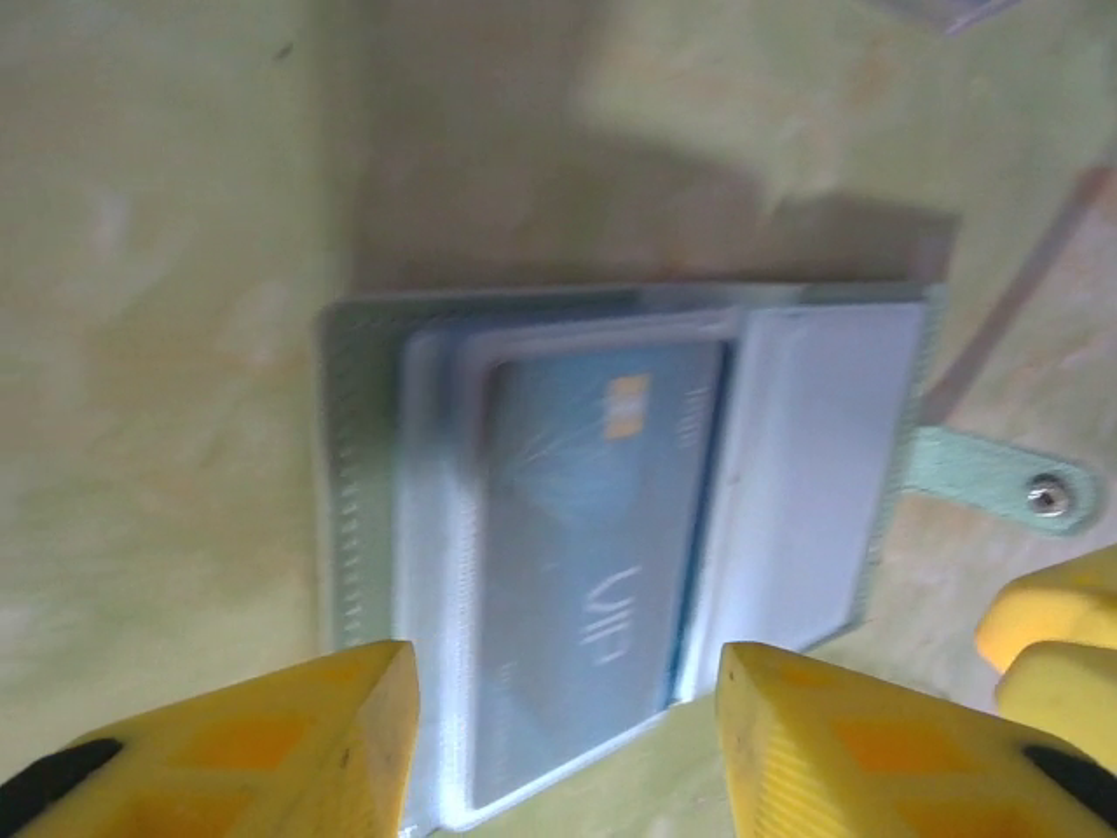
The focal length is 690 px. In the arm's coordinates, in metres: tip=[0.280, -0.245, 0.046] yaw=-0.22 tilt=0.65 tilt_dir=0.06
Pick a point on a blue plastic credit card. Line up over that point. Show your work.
Blue plastic credit card: at (594, 543)
Where the gripper would land: (492, 567)
Gap right in the picture ≈ 0.020 m
Gap up in the picture ≈ -0.002 m
Picture right, in the arm's axes = (cos(yaw), sin(yaw)) = (cos(-0.22), sin(-0.22)) = (0.976, -0.218)
Picture up, in the arm's axes = (-sin(yaw), cos(yaw)) = (0.218, 0.976)
Move = gap right · picture right + gap up · picture up = 0.020 · (0.976, -0.218) + (-0.002) · (0.218, 0.976) = (0.019, -0.006) m
Target = tip + move = (0.280, -0.245) + (0.019, -0.006) = (0.299, -0.251) m
Distance to move = √(0.019² + (-0.006)²) = 0.01992 m
Lined up already (within 0.02 m)? 0.01992 < 0.02, so yes
